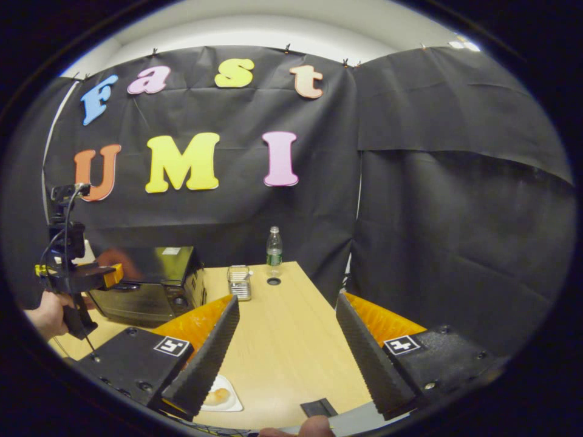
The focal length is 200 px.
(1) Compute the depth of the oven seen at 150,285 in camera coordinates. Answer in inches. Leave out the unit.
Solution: 13
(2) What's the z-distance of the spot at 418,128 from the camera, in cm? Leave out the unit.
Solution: 66
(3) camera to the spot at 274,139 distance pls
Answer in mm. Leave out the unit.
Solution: 880
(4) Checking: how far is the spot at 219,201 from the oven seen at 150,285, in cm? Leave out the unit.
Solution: 58
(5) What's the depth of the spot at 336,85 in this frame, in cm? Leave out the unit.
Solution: 94
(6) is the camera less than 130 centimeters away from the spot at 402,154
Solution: Yes.
